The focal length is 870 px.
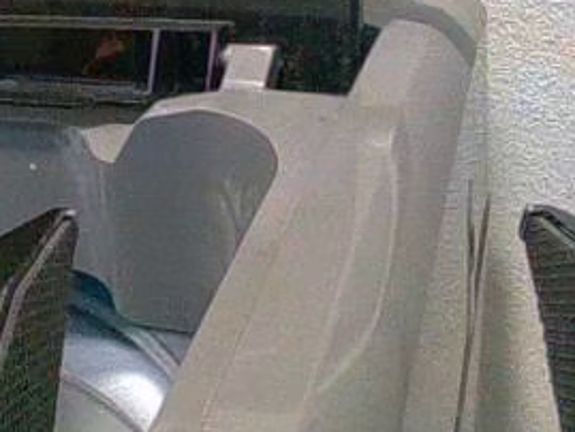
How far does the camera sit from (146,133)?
257 millimetres

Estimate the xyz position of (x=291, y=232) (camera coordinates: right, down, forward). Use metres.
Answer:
(0.001, 0.003, 0.183)

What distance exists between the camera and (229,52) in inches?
10.23

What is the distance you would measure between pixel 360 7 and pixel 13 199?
0.141m

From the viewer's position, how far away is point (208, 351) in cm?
15.3

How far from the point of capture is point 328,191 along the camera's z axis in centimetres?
19.6

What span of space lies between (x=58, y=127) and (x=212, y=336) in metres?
0.147

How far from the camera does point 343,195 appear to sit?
0.192 metres

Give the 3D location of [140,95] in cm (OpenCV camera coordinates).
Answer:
(-4.8, -3.9, 27.4)

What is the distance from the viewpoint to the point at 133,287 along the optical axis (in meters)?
0.295

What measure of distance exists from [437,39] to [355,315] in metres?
0.122

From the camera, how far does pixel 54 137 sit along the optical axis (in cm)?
28.2

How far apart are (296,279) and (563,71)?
32.2 cm

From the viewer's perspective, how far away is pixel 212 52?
26.1cm

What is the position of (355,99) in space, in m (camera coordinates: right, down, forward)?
(0.018, -0.031, 0.229)

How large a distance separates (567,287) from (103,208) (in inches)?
7.82

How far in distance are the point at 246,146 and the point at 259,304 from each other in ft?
0.274

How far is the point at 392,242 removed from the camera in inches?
7.00
